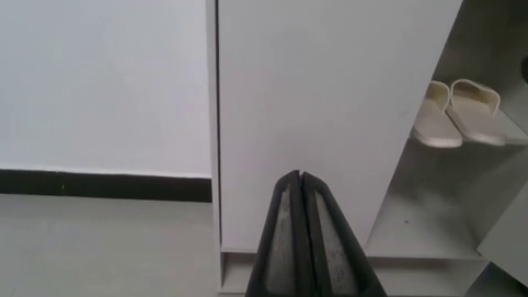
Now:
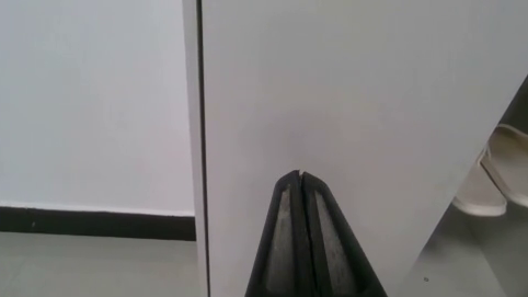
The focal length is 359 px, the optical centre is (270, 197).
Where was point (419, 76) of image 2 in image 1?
[378, 20]
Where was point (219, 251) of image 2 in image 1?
[233, 174]
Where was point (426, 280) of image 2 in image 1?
[406, 221]
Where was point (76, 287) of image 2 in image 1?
[102, 238]
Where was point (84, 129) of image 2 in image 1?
[111, 97]
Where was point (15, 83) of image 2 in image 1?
[54, 56]
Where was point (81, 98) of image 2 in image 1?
[109, 68]
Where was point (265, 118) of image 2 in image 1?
[268, 55]
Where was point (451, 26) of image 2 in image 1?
out of view
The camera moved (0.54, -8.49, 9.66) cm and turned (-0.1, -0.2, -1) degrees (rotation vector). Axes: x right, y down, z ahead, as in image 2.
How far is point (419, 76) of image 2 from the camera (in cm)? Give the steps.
Match in image 1: (378, 20)
Lens distortion: small
Corrected for the turn = (378, 20) rotated by (0.1, 0.2, 1) degrees = (383, 21)
Shift in y = 21 - 76 = -55 px
Pixels from centre = 21 - 197 = -176 px
Depth = (focal length × move down - pixels from centre × move ahead) / shift = (359 × (-8.49) - (-176) × 9.66) / (-55) = (-3047.91 - (-1700.16)) / (-55) = -1347.75 / (-55) = 24.5 cm
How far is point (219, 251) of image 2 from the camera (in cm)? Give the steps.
Match in image 1: (233, 174)
Lens distortion: small
Corrected for the turn = (233, 174) rotated by (0.1, 0.2, 1) degrees = (235, 173)
Shift in y = 173 - 251 = -78 px
Pixels from centre = 173 - 197 = -24 px
Depth = (focal length × move down - pixels from centre × move ahead) / shift = (359 × (-8.49) - (-24) × 9.66) / (-78) = (-3047.91 - (-231.84)) / (-78) = -2816.07 / (-78) = 36.1 cm
